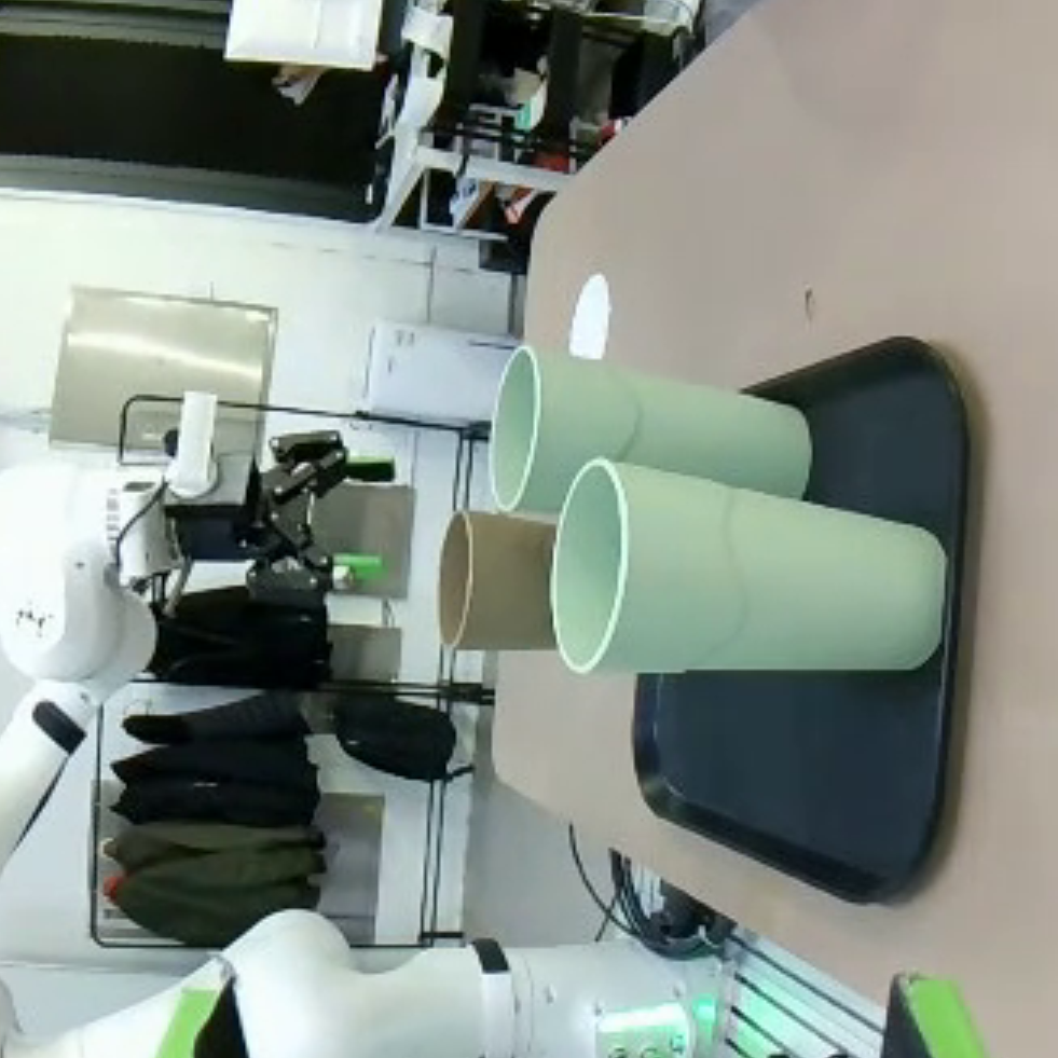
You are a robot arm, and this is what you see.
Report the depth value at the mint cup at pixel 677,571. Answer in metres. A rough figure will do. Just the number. 0.44
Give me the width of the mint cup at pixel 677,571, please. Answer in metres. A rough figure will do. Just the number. 0.07
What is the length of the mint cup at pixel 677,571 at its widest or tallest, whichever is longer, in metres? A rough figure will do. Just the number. 0.17
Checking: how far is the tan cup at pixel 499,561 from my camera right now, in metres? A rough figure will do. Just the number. 0.66
